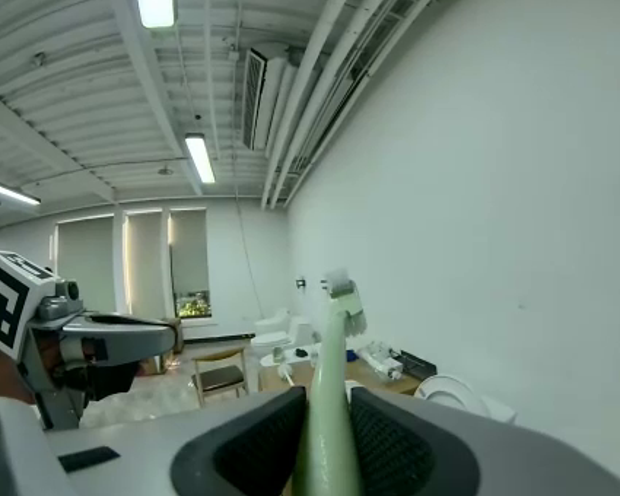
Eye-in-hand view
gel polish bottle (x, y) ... Not found
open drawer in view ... No
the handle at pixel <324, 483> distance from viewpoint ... 0.2 ft
